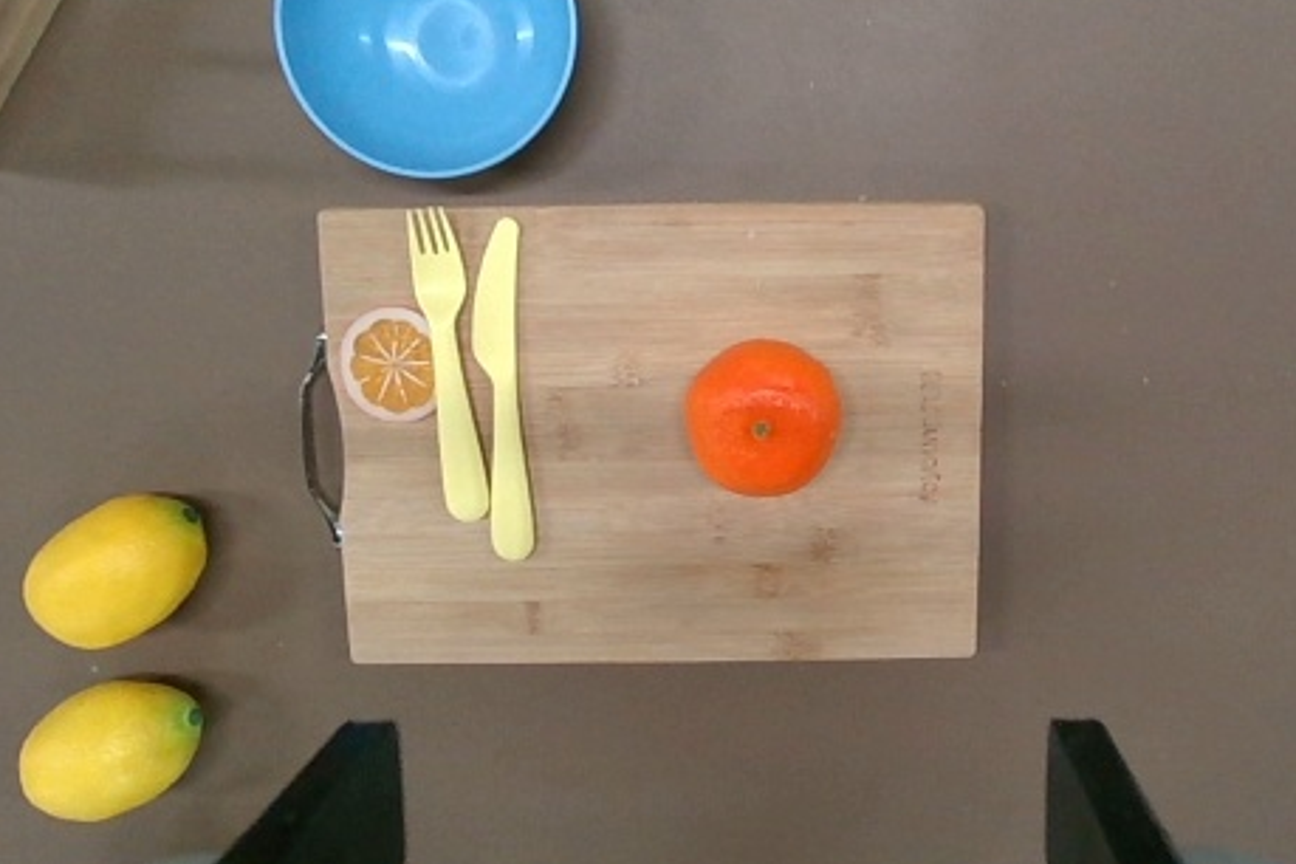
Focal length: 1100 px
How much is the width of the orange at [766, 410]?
2.8in
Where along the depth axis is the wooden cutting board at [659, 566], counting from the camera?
22.3in
